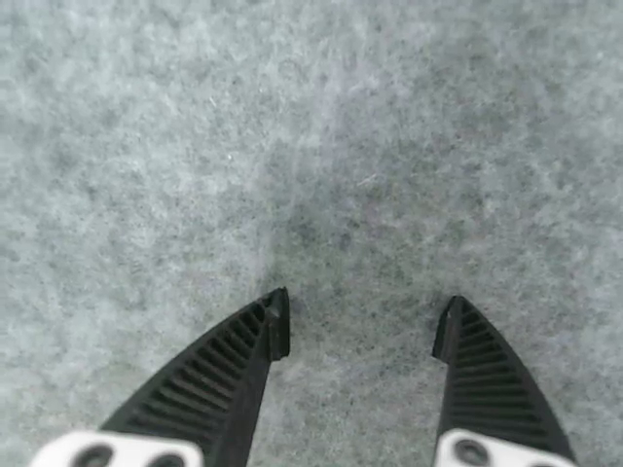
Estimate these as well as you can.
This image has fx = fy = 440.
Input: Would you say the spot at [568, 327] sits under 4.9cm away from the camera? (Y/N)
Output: N.
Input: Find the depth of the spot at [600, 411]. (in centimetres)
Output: Looks like 12.4cm.
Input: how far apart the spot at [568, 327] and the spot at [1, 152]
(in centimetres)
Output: approx 16.5cm
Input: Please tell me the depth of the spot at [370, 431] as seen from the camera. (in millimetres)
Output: I'd say 127mm.
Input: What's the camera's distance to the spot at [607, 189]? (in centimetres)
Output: Looks like 11.6cm.
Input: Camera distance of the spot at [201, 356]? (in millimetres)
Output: The depth is 97mm.
